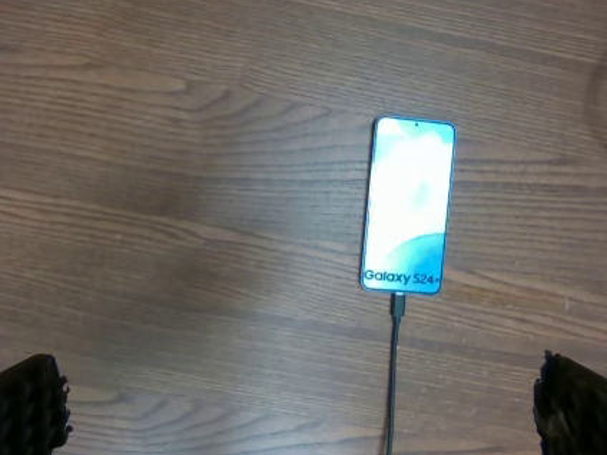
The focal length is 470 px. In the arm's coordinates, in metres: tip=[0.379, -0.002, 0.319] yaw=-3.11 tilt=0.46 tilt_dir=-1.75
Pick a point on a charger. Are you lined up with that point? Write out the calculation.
Charger: pixel (392, 388)
Where the gripper would land: (248, 254)
Error right in the picture: about 0.134 m
Error up in the picture: about -0.124 m
Picture right, in the arm's axes = (cos(yaw), sin(yaw)) = (cos(-3.11), sin(-3.11)) = (-1.000, -0.032)
Picture up, in the arm's axes = (-sin(yaw), cos(yaw)) = (0.032, -1.000)
Move = error right * picture right + error up * picture up = 0.134 * (-1.000, -0.032) + (-0.124) * (0.032, -1.000) = (-0.138, 0.120) m
Goal = tip + move = (0.379, -0.002) + (-0.138, 0.120) = (0.241, 0.118) m
Length of the move = sqrt((-0.138)^2 + 0.120^2) = 0.183 m
Lined up (within 0.02 m)? 0.183 >= 0.02, so no
